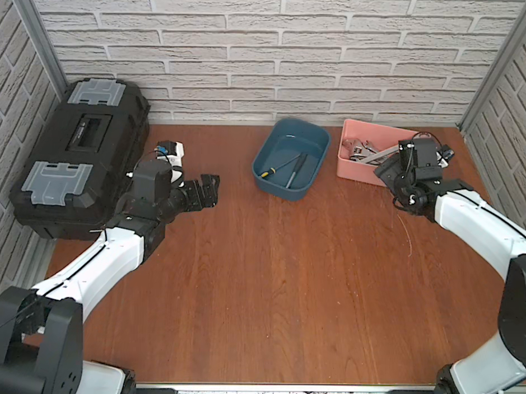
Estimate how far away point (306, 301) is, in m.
0.895
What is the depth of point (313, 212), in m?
1.037
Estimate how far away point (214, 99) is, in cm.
120.3
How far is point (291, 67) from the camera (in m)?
1.123
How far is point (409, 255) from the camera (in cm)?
96.3
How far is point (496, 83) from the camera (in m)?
1.105
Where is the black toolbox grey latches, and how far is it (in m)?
(72, 182), 0.866 m
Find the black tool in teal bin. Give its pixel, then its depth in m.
(297, 158), 1.143 m
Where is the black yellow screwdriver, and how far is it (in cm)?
(269, 170), 110.5 cm
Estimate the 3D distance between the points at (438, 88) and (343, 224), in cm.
50.3
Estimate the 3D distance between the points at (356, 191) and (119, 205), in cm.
63.5
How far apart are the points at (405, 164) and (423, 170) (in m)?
0.037
